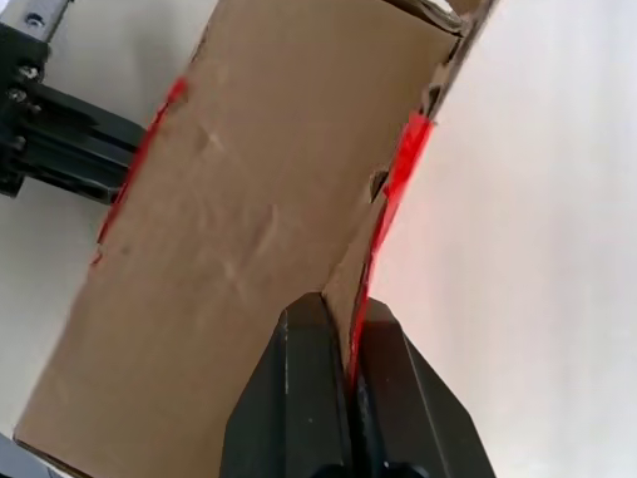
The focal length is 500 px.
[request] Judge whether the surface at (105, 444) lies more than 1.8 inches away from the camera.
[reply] Yes
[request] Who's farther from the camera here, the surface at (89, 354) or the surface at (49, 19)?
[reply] The surface at (49, 19)
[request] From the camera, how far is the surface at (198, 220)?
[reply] 4.4 inches
